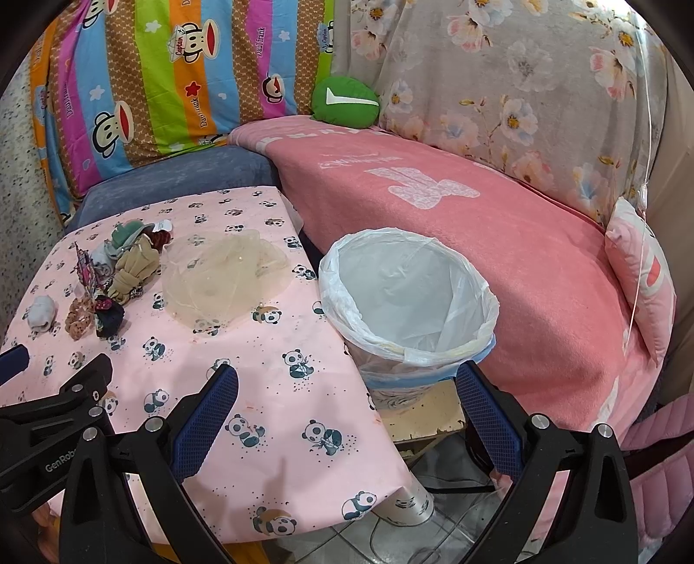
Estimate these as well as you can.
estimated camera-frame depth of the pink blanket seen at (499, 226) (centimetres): 49.3
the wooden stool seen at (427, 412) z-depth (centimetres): 48.3
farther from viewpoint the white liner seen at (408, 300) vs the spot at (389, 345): white liner seen at (408, 300)
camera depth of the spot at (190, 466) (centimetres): 6.1
